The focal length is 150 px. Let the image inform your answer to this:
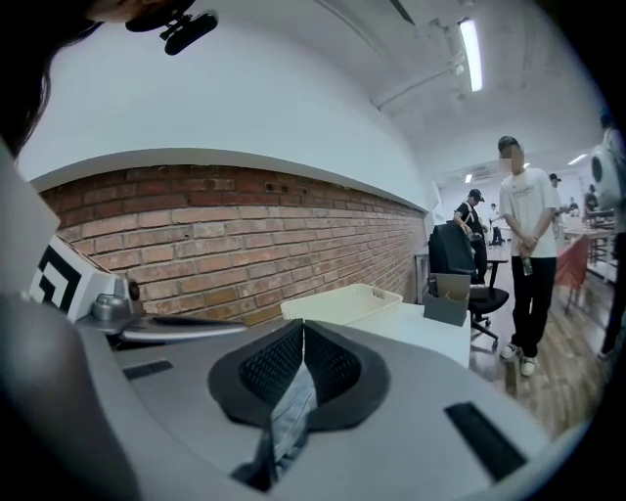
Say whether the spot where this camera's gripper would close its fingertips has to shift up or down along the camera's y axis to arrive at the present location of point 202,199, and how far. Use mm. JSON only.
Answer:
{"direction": "up", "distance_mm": 231}

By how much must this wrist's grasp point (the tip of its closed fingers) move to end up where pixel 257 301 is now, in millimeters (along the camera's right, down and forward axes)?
(-192, 149, 429)

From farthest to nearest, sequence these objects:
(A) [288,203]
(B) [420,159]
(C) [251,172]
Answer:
(B) [420,159] > (A) [288,203] > (C) [251,172]

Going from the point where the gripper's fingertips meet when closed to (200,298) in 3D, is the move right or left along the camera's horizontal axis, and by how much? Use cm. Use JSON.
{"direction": "left", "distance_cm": 35.8}

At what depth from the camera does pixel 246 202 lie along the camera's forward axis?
1.766 ft

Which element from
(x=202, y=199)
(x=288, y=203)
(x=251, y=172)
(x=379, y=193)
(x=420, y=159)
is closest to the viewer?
(x=202, y=199)

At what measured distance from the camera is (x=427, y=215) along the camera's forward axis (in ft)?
7.833

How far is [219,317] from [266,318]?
181 mm

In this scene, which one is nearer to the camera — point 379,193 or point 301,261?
point 301,261

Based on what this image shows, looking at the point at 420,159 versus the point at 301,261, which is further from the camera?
the point at 420,159

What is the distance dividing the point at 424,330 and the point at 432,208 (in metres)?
3.013

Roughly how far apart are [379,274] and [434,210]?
254.3cm

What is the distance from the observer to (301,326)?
0.101 metres

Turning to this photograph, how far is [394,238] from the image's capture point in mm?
1355

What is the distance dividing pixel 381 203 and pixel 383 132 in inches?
34.12

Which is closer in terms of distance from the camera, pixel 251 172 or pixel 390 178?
pixel 251 172

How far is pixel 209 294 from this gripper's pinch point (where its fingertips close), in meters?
0.477

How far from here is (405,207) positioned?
1.703 m

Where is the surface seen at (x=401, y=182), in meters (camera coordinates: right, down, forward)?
(0.969, -0.707, 1.327)

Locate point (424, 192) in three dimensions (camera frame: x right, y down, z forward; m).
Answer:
(2.085, -1.045, 2.191)

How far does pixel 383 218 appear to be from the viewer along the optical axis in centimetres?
123.4

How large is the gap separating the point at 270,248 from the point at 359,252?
61.5 centimetres

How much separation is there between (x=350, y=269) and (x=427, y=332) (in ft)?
1.799

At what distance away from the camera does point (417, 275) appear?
1.790m

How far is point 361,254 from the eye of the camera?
96.5 centimetres

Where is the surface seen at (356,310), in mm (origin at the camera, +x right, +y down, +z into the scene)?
(204, 264, 596)

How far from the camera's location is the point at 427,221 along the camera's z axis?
2391 mm
